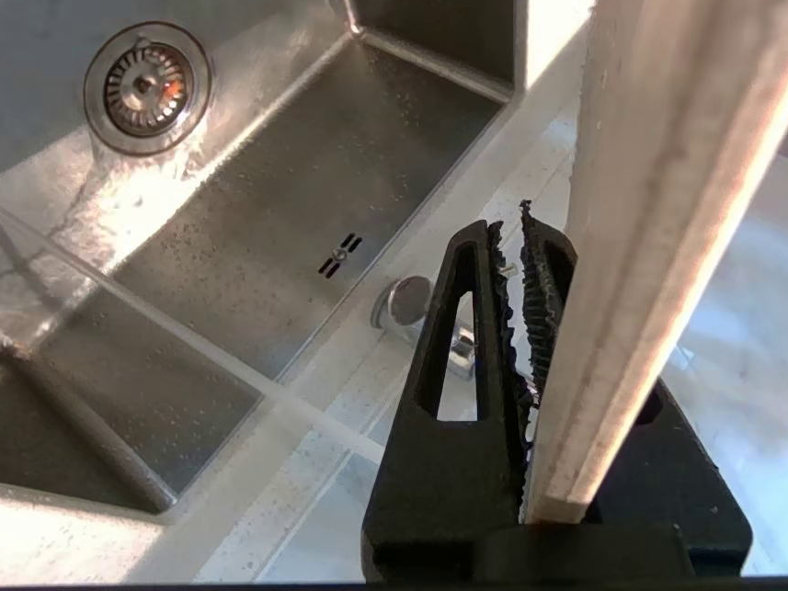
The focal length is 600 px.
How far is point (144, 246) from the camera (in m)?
0.560
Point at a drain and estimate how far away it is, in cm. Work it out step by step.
Position in the image: (145, 88)
Edge pixels: (147, 23), (147, 154)
Apparent span = 154 - 23 = 131 px
True span ~ 11.2 cm
Distance = focal length * true span / apparent span = 600 * 11.2 / 131 = 51.3 cm
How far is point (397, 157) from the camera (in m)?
0.598
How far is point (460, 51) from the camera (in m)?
0.621
